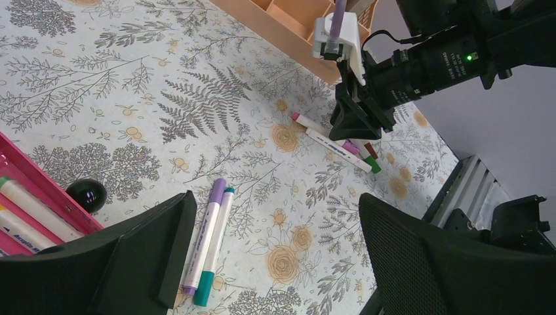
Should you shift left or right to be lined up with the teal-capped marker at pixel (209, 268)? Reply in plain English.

Aligning the TCP with the teal-capped marker at pixel (209, 268) requires a shift to the left.

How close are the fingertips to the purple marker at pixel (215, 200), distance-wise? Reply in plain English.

The distance separating the purple marker at pixel (215, 200) from the fingertips is 0.173 m.

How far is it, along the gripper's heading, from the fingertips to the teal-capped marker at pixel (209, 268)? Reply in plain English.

To be level with the teal-capped marker at pixel (209, 268), the gripper must still advance 0.014 m.

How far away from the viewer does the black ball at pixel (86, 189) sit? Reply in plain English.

In this image, the depth of the black ball at pixel (86, 189) is roughly 0.232 m.

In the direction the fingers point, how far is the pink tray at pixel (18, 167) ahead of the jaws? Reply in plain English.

Ignoring sideways offset, the pink tray at pixel (18, 167) is ahead of the fingertips along the approach axis by 0.064 m.

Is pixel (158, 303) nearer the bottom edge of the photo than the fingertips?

Yes.

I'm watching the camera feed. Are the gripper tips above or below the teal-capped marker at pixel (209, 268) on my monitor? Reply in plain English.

In the picture, the gripper tips are above the teal-capped marker at pixel (209, 268).

